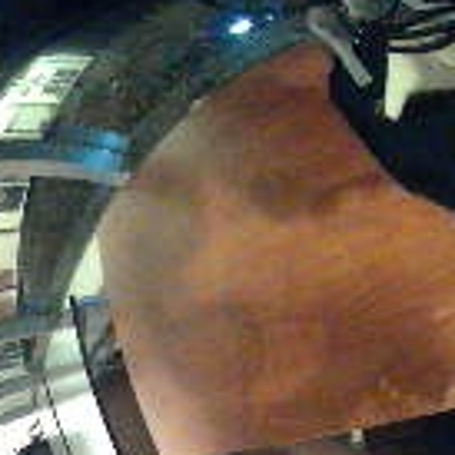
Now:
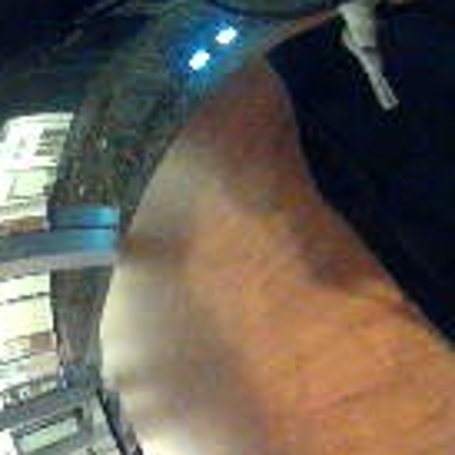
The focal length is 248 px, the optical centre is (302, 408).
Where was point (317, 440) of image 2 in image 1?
[302, 263]
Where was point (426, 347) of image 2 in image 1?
[381, 201]
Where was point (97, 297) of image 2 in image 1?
[81, 224]
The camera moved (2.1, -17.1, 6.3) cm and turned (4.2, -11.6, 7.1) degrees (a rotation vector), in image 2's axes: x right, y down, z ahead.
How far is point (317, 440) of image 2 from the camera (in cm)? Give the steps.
In image 1: (302, 263)
Lens distortion: too large to triangulate
Depth ~ 19.9 cm
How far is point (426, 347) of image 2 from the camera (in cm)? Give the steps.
In image 1: (381, 201)
Lens distortion: too large to triangulate
Depth ~ 13.3 cm
